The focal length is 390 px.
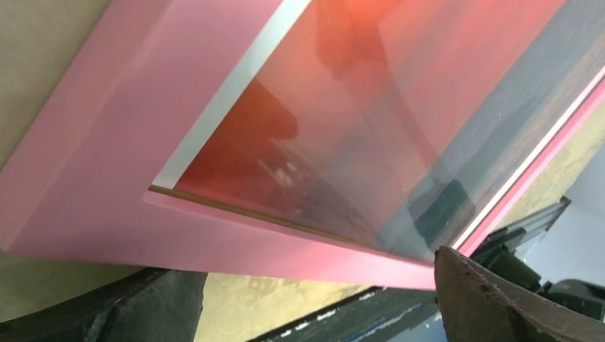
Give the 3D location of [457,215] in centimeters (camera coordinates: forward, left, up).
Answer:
(28.4, -11.6, -3.3)

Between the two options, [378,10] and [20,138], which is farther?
[378,10]

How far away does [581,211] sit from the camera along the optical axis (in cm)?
64.3

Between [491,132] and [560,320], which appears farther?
[491,132]

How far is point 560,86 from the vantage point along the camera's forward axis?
0.881ft

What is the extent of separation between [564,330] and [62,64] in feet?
0.379

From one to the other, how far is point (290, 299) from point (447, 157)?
120 mm

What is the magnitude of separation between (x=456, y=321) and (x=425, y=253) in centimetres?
17.8

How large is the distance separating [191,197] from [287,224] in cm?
4.6

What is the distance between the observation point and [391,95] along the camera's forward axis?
0.515 ft

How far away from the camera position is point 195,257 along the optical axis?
0.124 metres

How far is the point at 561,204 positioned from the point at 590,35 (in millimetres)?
488

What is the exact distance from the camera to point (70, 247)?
96mm

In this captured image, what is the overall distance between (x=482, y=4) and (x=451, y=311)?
12.7 cm

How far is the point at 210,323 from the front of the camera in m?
0.186

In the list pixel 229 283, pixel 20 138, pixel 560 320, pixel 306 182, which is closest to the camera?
pixel 560 320

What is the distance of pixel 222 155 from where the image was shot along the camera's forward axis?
122 millimetres

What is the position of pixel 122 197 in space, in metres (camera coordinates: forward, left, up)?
(0.097, 0.042, -0.007)

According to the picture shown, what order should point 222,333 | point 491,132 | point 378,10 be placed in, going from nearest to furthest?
1. point 378,10
2. point 222,333
3. point 491,132

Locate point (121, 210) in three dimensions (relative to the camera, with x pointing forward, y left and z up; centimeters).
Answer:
(9.9, 4.3, -1.0)

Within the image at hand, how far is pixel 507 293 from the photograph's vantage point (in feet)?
0.295

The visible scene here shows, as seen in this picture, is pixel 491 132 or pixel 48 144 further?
pixel 491 132

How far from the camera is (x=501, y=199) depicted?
0.329 meters
